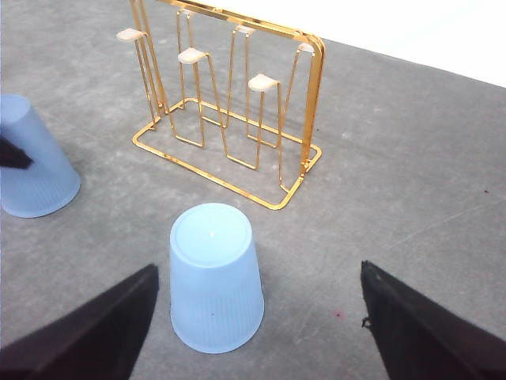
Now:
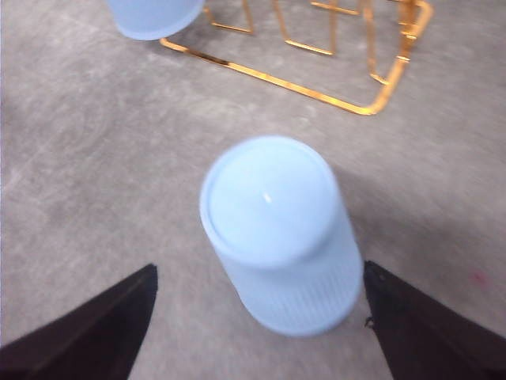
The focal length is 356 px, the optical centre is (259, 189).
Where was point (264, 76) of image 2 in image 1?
[207, 175]
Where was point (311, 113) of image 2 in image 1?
[238, 204]
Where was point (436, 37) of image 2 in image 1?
[319, 167]
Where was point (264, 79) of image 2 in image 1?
[207, 177]
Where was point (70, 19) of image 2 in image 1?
[51, 117]
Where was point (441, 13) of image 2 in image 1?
[323, 154]
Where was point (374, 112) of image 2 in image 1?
[279, 208]
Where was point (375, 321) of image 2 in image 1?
on the gripper
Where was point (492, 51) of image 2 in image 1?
[351, 179]
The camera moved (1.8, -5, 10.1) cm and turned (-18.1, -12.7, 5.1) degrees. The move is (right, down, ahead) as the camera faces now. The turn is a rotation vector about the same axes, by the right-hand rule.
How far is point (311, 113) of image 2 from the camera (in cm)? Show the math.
Same point in image 1: (238, 204)
Lens distortion: small
Corrected for the turn = (238, 204) rotated by (18.1, 12.7, -5.1) degrees = (315, 86)
Disparity in y = 86 − 113 = -27 px
Pixels from centre = 86 − 189 = -103 px
Depth = (focal length × move down − pixels from centre × move ahead) / disparity = (356 × (-5) − (-103) × 10.1) / (-27) = (-1780 − (-1040.3)) / (-27) = -739.7 / (-27) = 27.4 cm
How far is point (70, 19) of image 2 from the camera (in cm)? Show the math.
Same point in image 1: (51, 117)
Lens distortion: small
Corrected for the turn = (51, 117) rotated by (18.1, 12.7, -5.1) degrees = (120, 19)
Disparity in x = 120 − 70 = 50 px
Pixels from centre = 120 − 259 = -139 px
Depth = (focal length × move right − pixels from centre × move ahead) / disparity = (356 × 1.8 − (-139) × 10.1) / 50 = (640.8 − (-1403.9)) / 50 = 2044.7 / 50 = 40.9 cm
